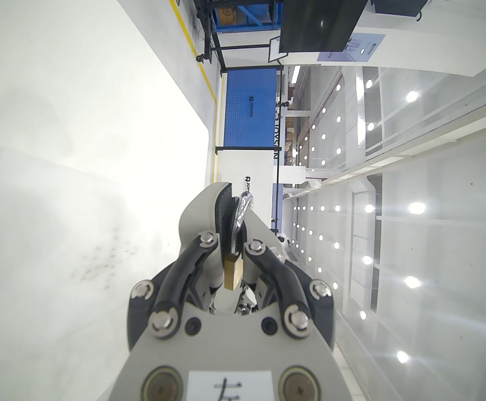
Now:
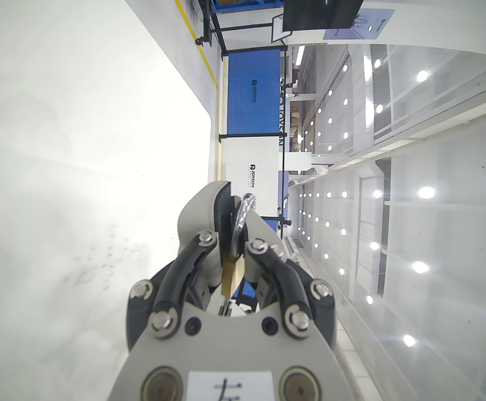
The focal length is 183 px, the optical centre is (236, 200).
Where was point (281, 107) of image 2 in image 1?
[276, 122]
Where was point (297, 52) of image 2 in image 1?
[293, 71]
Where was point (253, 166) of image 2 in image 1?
[248, 178]
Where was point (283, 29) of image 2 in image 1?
[279, 50]
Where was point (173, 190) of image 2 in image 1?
[171, 198]
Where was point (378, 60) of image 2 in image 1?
[369, 81]
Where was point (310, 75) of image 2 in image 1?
[304, 93]
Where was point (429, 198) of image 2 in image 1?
[420, 213]
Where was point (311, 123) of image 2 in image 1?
[305, 138]
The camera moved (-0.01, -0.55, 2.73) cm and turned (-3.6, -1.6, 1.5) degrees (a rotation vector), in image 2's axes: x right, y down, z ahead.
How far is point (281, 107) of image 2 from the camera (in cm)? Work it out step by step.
Same point in image 1: (276, 122)
Lens distortion: small
Corrected for the turn = (276, 122) rotated by (3.6, 1.6, -1.5) degrees = (280, 106)
Parallax in x = 280 − 281 = -1 px, too small to triangulate
Estimated depth ≈ 301.8 cm
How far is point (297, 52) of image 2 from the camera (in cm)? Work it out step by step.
Same point in image 1: (293, 71)
Lens distortion: too large to triangulate
Estimated depth ≈ 502.8 cm
